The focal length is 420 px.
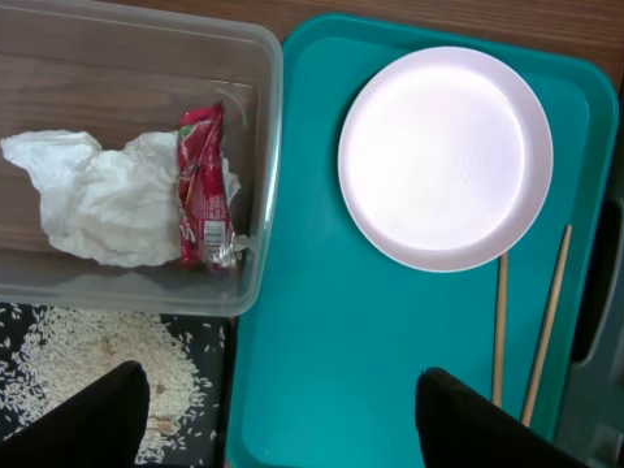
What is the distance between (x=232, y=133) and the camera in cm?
35.3

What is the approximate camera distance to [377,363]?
1.283ft

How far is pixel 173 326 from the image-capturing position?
1.183ft

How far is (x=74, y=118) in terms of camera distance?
33.7cm

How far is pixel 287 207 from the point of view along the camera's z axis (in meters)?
0.37

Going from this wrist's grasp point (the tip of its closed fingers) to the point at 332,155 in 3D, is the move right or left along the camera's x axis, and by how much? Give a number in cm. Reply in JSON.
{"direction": "right", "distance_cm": 2.4}

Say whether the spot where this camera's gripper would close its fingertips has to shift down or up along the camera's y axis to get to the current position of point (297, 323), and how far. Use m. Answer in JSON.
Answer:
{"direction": "down", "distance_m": 0.046}

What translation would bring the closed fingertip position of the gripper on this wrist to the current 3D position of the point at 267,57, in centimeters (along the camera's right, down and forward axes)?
(-2.1, -14.5, 17.0)

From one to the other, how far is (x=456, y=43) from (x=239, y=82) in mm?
188

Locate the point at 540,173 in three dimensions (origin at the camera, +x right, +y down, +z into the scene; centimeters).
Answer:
(20.0, -5.3, 38.3)

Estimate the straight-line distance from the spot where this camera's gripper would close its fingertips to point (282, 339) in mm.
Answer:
289

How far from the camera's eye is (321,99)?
364 mm

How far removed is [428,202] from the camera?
0.38m

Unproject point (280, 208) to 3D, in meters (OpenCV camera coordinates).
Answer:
(-0.028, -0.022, 0.367)

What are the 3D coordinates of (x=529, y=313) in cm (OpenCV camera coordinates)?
(20.3, 7.5, 40.7)

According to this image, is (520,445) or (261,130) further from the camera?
(261,130)

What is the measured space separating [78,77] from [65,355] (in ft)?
0.77

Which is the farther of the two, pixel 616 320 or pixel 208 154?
pixel 616 320

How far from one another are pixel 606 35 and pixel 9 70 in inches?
20.45

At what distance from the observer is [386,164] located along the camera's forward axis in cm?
37.2

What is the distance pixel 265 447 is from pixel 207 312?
7.38 inches

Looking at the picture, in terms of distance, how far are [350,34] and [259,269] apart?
0.726 ft

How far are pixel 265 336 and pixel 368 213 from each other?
14.1 cm

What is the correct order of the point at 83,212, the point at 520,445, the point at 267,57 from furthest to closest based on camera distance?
the point at 83,212 → the point at 267,57 → the point at 520,445

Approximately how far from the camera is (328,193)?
14.64 inches

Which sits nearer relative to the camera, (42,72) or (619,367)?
(42,72)

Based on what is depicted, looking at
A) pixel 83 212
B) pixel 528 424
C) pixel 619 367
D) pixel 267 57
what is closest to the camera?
pixel 267 57
